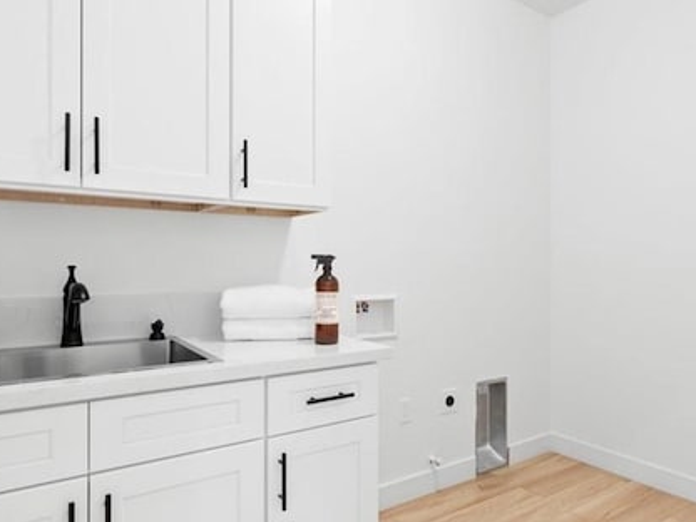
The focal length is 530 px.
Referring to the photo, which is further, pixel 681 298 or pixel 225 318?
pixel 681 298

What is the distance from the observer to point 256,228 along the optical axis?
7.04ft

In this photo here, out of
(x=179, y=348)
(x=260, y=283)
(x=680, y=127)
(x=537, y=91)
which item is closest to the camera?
(x=179, y=348)

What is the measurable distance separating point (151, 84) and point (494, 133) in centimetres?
189

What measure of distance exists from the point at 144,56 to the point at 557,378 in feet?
8.90

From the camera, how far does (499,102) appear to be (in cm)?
291

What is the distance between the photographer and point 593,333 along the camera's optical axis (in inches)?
115

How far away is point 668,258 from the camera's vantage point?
2566mm

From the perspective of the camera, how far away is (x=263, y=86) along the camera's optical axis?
1800 mm

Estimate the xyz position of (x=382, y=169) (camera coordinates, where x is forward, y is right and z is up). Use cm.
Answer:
(247, 16, 42)

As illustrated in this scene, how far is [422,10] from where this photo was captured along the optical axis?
2.61m

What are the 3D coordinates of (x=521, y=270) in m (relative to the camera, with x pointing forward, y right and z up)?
(2.99, 1.00, -0.05)

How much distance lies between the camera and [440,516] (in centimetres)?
234

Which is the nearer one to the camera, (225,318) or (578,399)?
(225,318)

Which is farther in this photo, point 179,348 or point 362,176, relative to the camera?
point 362,176

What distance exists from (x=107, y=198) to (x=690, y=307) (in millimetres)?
2564

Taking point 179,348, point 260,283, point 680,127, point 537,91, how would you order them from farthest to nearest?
point 537,91, point 680,127, point 260,283, point 179,348

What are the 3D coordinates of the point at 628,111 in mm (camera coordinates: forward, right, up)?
(2760, 1489, 793)

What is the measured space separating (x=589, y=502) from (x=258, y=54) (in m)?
2.42

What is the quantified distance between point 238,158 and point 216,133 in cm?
10

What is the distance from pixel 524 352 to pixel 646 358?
63 cm

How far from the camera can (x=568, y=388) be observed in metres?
3.04

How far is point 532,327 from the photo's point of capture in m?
3.05
